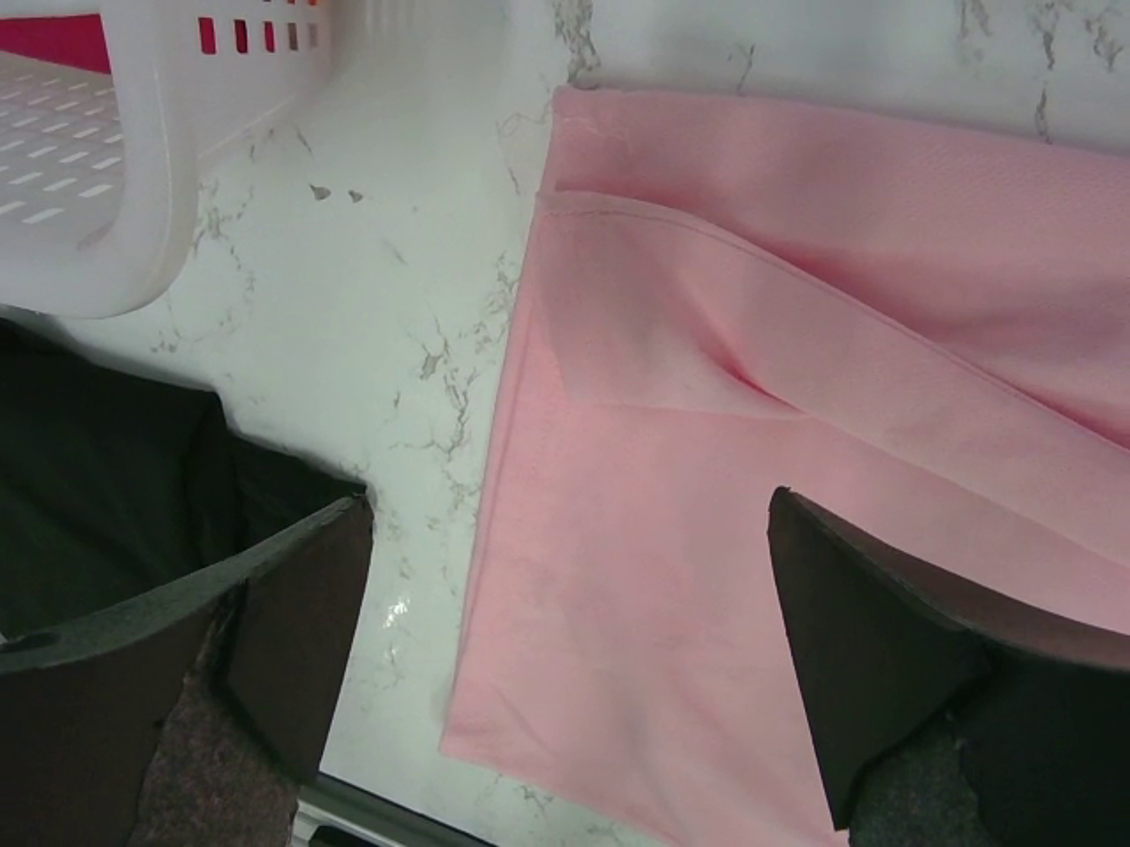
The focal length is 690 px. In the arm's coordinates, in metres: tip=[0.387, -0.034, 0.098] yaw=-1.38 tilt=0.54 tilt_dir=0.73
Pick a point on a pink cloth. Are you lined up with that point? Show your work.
Pink cloth: at (866, 313)
Going straight down, the gripper lands at: (646, 386)
Gap right in the picture ≈ 0.061 m
Gap up in the picture ≈ 0.028 m
Picture right, in the arm's axes = (cos(yaw), sin(yaw)) = (cos(-1.38), sin(-1.38)) = (0.190, -0.982)
Picture up, in the arm's axes = (-sin(yaw), cos(yaw)) = (0.982, 0.190)
Move = gap right × picture right + gap up × picture up = 0.061 × (0.190, -0.982) + 0.028 × (0.982, 0.190) = (0.039, -0.055) m
New position = tip + move = (0.387, -0.034) + (0.039, -0.055) = (0.426, -0.089) m
Distance to move = √(0.039² + (-0.055)²) = 0.067 m
Lined up (within 0.02 m)? 0.067 ≥ 0.02, so no
